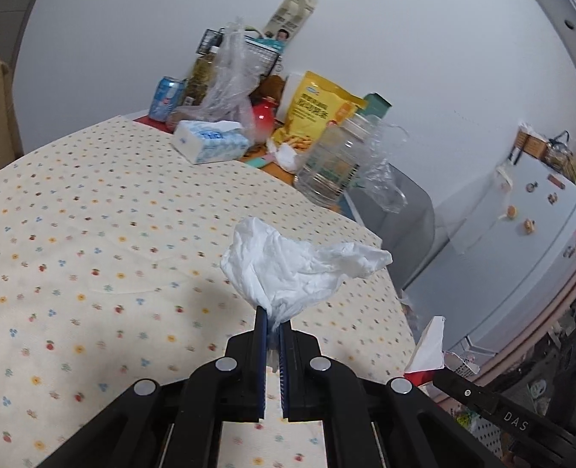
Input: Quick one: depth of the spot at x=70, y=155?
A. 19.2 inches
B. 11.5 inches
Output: B.
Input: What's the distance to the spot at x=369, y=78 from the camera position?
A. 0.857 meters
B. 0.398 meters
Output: A.
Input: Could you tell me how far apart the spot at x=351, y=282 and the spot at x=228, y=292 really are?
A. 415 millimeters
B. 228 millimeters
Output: B.
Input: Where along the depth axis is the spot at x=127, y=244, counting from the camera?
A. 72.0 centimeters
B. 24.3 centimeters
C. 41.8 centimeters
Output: B.
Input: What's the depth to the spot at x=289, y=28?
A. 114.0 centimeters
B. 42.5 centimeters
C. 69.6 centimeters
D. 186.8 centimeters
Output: C.
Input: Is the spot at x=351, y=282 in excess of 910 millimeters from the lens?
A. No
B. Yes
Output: A.
